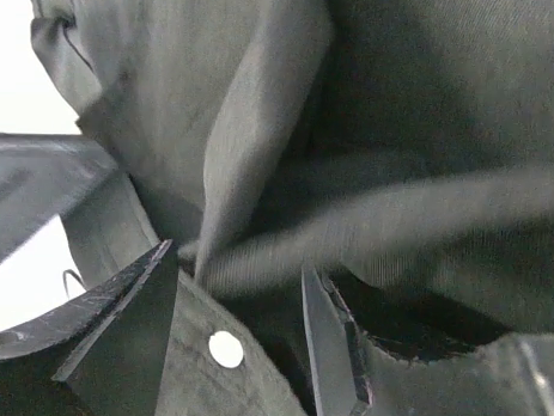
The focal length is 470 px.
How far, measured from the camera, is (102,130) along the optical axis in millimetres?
205

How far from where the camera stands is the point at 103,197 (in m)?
0.21

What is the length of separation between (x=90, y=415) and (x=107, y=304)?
23 mm

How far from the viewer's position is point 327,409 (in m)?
0.10

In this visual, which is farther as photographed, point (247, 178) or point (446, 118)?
point (247, 178)

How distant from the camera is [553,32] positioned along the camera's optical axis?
0.08m

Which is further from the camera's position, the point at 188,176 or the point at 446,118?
the point at 188,176

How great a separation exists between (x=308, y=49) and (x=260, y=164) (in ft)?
0.10

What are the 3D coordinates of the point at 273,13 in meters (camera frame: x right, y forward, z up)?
(-0.001, 0.116, 0.049)

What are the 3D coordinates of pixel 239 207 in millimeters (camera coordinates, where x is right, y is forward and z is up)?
(-11, 135, 0)

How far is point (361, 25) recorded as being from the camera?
114mm

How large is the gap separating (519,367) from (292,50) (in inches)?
3.77

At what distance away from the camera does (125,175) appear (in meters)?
0.20

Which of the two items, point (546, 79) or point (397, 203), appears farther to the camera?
point (397, 203)

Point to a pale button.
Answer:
(225, 349)

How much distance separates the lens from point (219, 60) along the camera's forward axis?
0.15 meters

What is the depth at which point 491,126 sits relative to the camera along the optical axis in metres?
0.09

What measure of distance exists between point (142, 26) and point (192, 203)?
7.1cm
